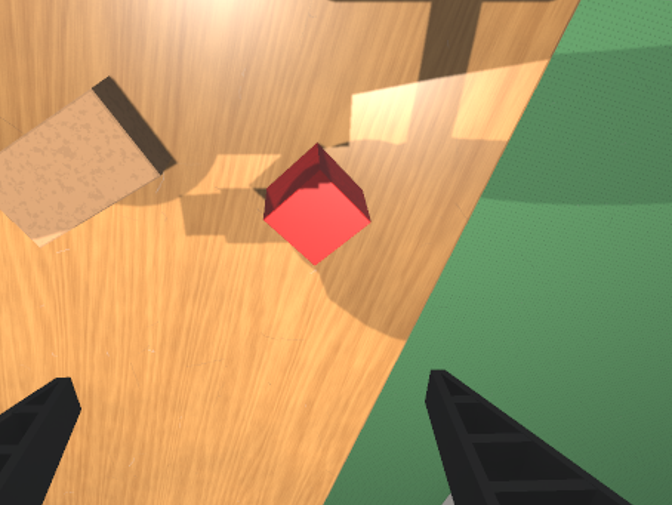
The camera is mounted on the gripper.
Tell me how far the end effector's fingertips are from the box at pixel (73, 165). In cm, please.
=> My estimate: 15 centimeters.
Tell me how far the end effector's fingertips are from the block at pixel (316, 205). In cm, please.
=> My estimate: 11 centimeters.
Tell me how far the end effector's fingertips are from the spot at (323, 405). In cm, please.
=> My estimate: 23 centimeters.
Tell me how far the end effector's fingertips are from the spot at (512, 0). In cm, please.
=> My estimate: 19 centimeters.
